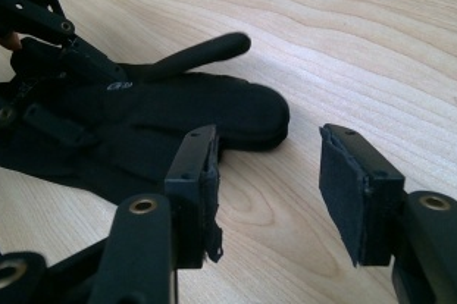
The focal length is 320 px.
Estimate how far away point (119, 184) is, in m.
0.18
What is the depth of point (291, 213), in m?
0.16
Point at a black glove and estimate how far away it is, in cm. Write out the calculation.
Location: (138, 113)
Edge pixels: (97, 194), (138, 65)
Size in the image = sqrt((138 - 97)**2 + (194 - 65)**2) = 135 px
Physical size ~ 8.7 cm
Distance from the camera = focal length * physical size / size in the image = 320 * 8.7 / 135 = 20.6 cm
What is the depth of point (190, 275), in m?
0.16
